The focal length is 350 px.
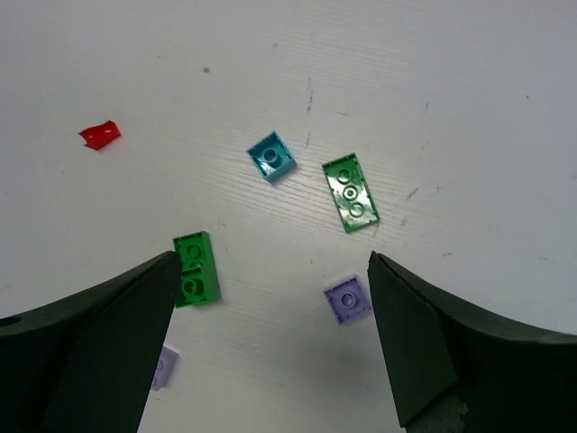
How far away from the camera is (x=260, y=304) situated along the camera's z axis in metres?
0.328

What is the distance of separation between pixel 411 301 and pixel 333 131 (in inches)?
9.97

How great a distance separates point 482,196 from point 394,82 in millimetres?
129

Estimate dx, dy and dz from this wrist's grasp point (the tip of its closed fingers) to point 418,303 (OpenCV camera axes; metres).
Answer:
(0.041, 0.005, -0.055)

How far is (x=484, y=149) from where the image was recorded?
307mm

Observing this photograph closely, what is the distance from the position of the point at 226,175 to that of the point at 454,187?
0.686 ft

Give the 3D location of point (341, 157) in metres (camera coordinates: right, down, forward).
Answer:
(0.046, -0.057, 0.312)

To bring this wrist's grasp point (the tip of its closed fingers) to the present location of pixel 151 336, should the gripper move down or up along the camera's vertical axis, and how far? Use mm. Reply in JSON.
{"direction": "down", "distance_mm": 22}

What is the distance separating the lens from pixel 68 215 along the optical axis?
0.367m

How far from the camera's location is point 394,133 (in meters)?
0.320

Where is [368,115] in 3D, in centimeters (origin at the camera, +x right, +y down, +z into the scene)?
(7.3, -9.9, 32.5)

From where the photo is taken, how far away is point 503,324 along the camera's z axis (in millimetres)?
77

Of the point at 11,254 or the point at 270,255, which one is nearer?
the point at 270,255

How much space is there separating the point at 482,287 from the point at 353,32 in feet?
0.853

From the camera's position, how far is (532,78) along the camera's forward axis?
30.5cm

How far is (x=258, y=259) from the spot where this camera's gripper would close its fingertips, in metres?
0.184

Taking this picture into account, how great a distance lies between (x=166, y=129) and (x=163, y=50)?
0.085m

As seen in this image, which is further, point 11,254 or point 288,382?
point 11,254

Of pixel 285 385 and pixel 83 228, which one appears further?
pixel 83 228

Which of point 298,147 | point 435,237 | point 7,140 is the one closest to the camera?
point 435,237

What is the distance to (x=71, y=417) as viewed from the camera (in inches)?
3.06

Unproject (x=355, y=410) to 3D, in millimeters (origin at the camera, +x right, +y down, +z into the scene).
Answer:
(59, 166, 308)

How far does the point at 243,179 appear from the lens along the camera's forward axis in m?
0.339

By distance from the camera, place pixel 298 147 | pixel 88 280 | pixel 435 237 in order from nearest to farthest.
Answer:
pixel 435 237 < pixel 298 147 < pixel 88 280

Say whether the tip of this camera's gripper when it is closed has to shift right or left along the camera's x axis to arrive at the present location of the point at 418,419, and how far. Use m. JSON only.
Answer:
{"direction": "right", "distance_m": 0.041}

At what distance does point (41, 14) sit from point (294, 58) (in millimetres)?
295

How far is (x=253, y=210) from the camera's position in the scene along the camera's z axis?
336 millimetres
